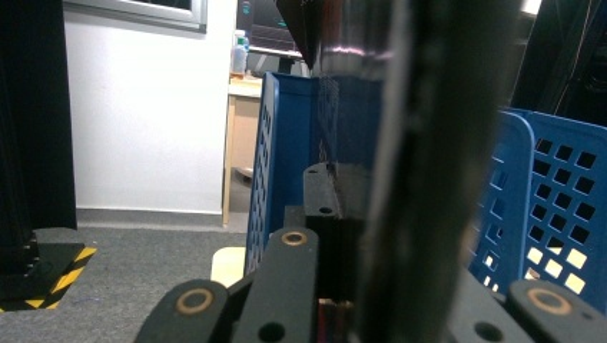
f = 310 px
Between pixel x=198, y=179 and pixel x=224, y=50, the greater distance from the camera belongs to pixel x=198, y=179.
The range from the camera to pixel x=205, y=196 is 1.5 m.
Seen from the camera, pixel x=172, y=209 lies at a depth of 1.5 m.
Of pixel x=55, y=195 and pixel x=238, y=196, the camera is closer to pixel x=55, y=195.
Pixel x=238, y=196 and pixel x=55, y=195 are 1.0 m apart.
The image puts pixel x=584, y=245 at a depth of 0.2 m.
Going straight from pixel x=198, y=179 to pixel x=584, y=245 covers 1.4 m.
